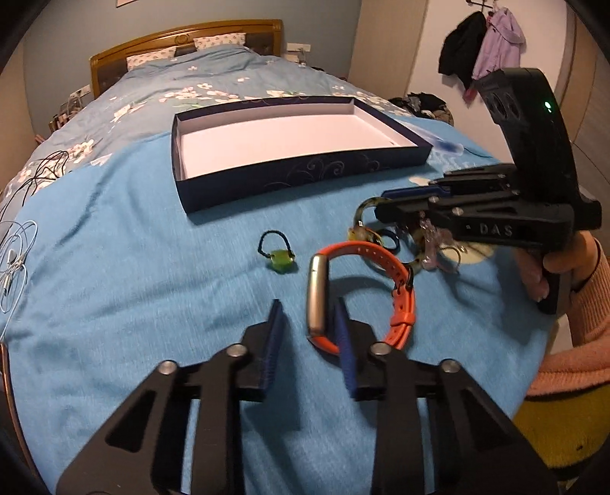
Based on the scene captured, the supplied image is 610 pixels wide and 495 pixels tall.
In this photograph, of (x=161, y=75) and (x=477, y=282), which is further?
(x=161, y=75)

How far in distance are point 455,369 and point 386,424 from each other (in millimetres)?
36

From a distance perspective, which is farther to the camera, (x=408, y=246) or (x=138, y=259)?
(x=408, y=246)

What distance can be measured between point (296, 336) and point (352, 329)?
0.041m

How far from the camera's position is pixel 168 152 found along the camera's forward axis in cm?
23.2

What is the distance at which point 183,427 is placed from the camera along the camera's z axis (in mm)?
51

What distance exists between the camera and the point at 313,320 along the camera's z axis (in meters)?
0.108

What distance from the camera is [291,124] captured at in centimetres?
30.1

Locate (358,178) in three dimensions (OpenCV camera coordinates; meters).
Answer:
(0.052, -0.070, 0.230)

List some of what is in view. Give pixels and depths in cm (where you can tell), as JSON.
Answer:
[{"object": "navy box", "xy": [305, 179], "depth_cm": 20.6}, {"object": "blue bedspread", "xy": [114, 286], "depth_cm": 12.0}, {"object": "orange wristband", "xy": [366, 289], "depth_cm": 14.7}, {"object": "tortoiseshell bangle", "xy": [362, 213]}]

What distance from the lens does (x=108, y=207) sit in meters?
0.164

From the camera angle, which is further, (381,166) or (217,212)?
(381,166)

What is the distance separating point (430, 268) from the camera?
0.162 m

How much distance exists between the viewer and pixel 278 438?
3.30 inches

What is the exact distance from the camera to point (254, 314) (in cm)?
12.6

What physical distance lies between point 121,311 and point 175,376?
88mm

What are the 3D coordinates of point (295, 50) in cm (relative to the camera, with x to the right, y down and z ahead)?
(-12.1, -195.8, 174.6)

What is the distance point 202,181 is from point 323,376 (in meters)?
0.152
